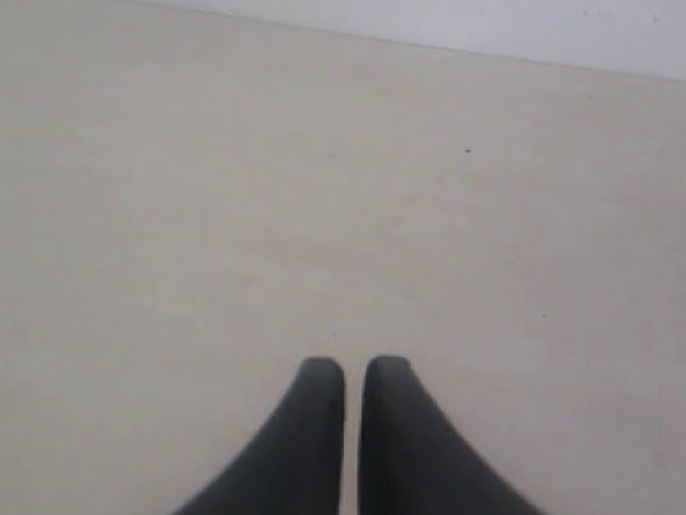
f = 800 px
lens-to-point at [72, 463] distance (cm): 31.4
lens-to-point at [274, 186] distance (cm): 47.6
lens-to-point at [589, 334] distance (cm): 39.0
